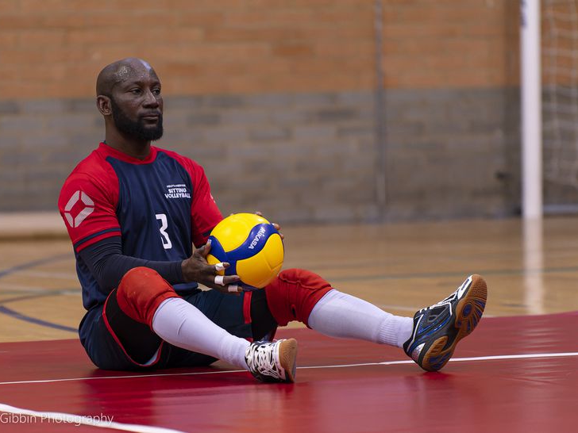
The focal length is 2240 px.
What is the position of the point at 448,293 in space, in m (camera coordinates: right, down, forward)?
(0.97, 0.47, 13.63)

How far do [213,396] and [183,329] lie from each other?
347mm

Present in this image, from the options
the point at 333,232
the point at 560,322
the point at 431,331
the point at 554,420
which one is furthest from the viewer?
the point at 333,232

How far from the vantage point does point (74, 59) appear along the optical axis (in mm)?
25161

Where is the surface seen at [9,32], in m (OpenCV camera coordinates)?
(-3.12, -2.06, 24.91)

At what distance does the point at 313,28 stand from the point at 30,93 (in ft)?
11.2

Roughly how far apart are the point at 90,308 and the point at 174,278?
0.93 m

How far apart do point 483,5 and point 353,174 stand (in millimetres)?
2544

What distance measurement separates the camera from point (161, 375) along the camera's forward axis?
826 cm

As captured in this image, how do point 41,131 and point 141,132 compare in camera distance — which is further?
point 41,131

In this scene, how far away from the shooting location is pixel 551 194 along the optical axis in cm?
2711

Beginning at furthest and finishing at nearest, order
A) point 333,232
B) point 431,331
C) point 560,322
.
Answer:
point 333,232
point 560,322
point 431,331

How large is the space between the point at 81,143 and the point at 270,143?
226 cm

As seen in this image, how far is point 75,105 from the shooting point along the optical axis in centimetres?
2532

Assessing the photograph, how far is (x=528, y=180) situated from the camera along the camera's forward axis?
85.5ft

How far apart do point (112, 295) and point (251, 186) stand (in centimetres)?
1799

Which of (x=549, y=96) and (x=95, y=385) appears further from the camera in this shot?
(x=549, y=96)

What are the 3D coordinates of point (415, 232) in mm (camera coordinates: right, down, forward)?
(1331, 171, 23522)

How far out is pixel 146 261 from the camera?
8068 millimetres

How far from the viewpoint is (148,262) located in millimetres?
8045

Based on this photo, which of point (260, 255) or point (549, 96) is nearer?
point (260, 255)

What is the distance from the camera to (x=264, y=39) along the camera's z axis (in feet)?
84.9

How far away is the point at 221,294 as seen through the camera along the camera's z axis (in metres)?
8.46
